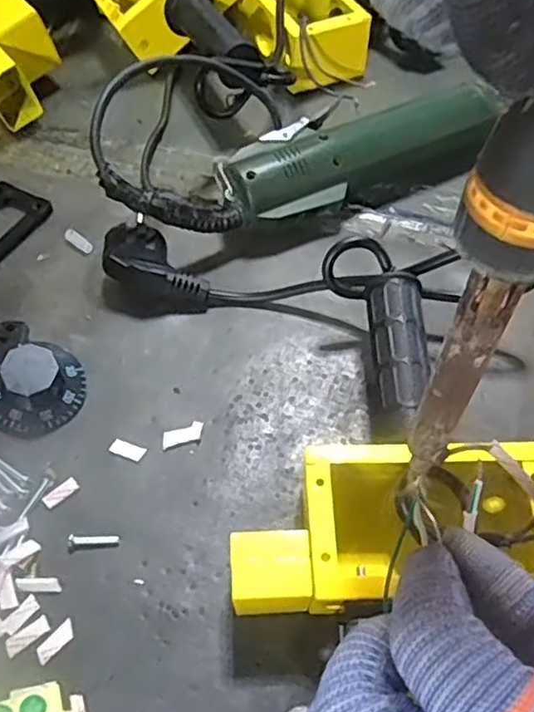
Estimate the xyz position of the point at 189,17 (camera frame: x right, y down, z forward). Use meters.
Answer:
(-0.053, -0.228, 0.455)

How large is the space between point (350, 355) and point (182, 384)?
0.091 metres

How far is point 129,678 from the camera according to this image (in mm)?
257

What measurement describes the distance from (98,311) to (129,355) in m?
0.036

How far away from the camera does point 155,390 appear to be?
33.9cm

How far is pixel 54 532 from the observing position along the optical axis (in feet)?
0.957

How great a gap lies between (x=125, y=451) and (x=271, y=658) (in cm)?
11.9

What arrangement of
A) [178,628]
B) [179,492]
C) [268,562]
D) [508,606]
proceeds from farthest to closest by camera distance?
[179,492]
[178,628]
[268,562]
[508,606]

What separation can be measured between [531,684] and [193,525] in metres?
0.180

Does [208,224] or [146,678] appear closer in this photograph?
[146,678]

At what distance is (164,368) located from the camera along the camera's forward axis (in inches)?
13.67

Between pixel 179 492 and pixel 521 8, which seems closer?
pixel 521 8

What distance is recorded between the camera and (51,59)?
47.2cm

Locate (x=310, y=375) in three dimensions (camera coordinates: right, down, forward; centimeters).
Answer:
(2.3, 1.1, 34.3)

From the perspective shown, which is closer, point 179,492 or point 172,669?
point 172,669

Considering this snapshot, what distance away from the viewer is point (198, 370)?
347mm

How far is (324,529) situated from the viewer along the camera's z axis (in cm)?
25.1

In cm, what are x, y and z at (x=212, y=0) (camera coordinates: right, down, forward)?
(-3.9, -24.9, 47.3)

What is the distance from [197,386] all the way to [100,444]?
5.8 cm

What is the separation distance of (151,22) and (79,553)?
1.210 ft

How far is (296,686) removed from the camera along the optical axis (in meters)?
0.256

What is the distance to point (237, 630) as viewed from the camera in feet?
0.884

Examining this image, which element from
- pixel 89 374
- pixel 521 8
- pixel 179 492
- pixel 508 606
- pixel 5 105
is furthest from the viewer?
pixel 5 105
